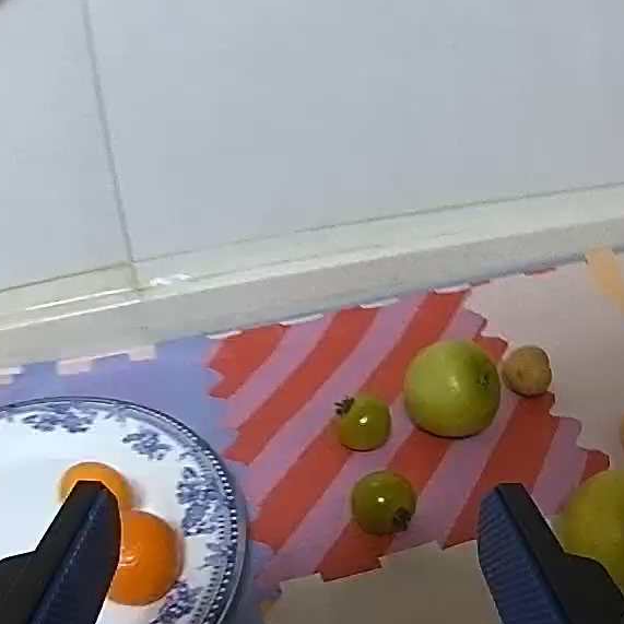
<question>Which side of the orange at (144, 572) is the inner side, facing the small green fruit at (448, 385), in the image, right or left?</question>
<answer>Right.</answer>
<question>To line the orange at (144, 572) up vertically with the small green fruit at (448, 385) in the picture, must the orange at (144, 572) slide to the right?</question>
<answer>Yes.</answer>
<question>If the photo is cropped starting at the lower edge, would the orange at (144, 572) be removed before the dark green fruit at (363, 419)?</question>
<answer>Yes.</answer>
<question>Which of the orange at (144, 572) or the small green fruit at (448, 385) sits with a smaller gap to the image's upper border?</question>
<answer>The small green fruit.</answer>
